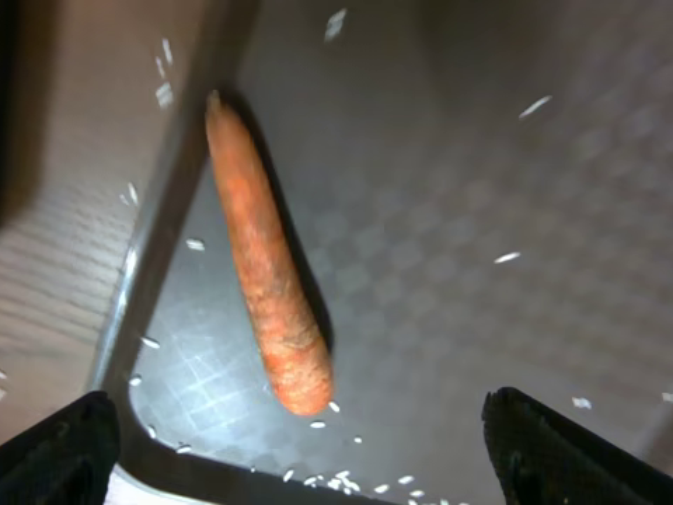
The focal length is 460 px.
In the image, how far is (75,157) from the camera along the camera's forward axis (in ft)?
0.537

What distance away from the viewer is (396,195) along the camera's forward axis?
0.626ft

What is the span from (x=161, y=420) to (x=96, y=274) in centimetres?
7.5

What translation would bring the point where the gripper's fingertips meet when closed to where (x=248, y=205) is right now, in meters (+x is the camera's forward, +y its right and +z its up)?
(0.068, -0.023, 0.051)

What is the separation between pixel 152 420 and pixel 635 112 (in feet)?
0.818

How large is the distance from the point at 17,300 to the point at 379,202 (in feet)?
0.507

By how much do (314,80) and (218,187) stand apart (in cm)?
5.4

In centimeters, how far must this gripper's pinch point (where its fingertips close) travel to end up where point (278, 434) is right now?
13.5

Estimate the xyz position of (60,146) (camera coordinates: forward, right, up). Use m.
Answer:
(0.161, -0.103, 0.040)

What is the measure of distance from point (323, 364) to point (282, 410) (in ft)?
0.149

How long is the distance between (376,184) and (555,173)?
0.079 metres

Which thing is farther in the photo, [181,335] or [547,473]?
[181,335]

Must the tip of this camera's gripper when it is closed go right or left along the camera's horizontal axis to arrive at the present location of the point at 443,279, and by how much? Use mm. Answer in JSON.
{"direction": "right", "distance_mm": 56}

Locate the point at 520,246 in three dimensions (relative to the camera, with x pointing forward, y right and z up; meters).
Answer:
(0.210, 0.081, 0.003)

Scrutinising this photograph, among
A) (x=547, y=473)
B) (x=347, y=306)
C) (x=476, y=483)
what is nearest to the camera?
(x=547, y=473)

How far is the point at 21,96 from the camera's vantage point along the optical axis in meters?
0.153

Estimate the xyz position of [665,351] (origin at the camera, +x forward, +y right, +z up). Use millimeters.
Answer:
(247, 168, -51)

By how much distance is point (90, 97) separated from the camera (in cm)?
15.8

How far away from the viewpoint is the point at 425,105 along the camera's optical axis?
182mm

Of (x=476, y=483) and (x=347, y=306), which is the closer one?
(x=347, y=306)

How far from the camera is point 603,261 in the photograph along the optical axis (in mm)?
221

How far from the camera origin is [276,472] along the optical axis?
0.738 ft

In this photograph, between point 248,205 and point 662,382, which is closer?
point 248,205

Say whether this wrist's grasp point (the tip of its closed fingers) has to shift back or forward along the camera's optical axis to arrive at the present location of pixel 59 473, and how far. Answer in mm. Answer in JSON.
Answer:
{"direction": "back", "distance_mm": 25}

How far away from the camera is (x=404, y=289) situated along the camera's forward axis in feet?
0.674

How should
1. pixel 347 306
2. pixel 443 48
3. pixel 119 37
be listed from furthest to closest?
pixel 347 306
pixel 443 48
pixel 119 37

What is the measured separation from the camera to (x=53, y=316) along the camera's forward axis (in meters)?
0.181
